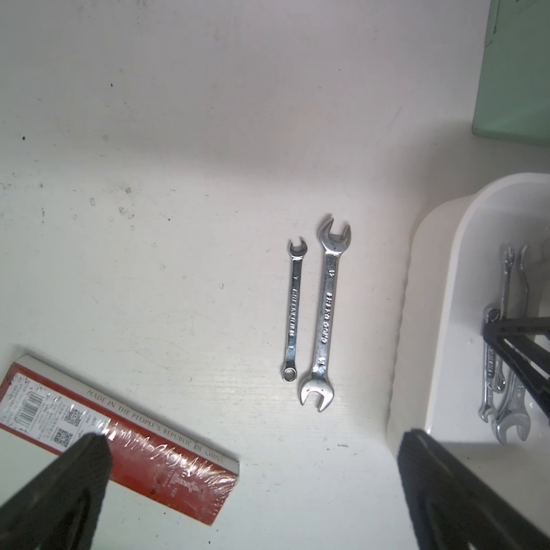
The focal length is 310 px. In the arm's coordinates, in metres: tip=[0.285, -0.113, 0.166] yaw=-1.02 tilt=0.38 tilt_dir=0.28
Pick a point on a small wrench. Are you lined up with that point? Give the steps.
Small wrench: pixel (296, 253)
Going straight down, the gripper lands at: (237, 317)
Offset right in the image ≈ 0.048 m
Offset up in the image ≈ 0.048 m
Image right, in the arm's axes = (cos(yaw), sin(yaw)) = (cos(-1.02), sin(-1.02)) = (0.523, -0.852)
Image up, in the arm's axes = (-sin(yaw), cos(yaw)) = (0.852, 0.523)
Move = offset right · image right + offset up · image up = 0.048 · (0.523, -0.852) + 0.048 · (0.852, 0.523) = (0.066, -0.016) m
New position = tip + move = (0.285, -0.113) + (0.066, -0.016) = (0.351, -0.129) m
Distance to move = √(0.066² + (-0.016)²) = 0.068 m
Lined up (within 0.02 m)? 0.068 ≥ 0.02, so no
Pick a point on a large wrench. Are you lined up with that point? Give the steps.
Large wrench: pixel (315, 382)
Going straight down, the gripper lands at: (237, 317)
Offset right in the image ≈ 0.065 m
Offset up in the image ≈ -0.055 m
Image right, in the arm's axes = (cos(yaw), sin(yaw)) = (cos(-1.02), sin(-1.02)) = (0.523, -0.852)
Image up, in the arm's axes = (-sin(yaw), cos(yaw)) = (0.852, 0.523)
Move = offset right · image right + offset up · image up = 0.065 · (0.523, -0.852) + (-0.055) · (0.852, 0.523) = (-0.013, -0.084) m
New position = tip + move = (0.285, -0.113) + (-0.013, -0.084) = (0.272, -0.197) m
Distance to move = √((-0.013)² + (-0.084)²) = 0.085 m
Lined up (within 0.02 m)? 0.085 ≥ 0.02, so no
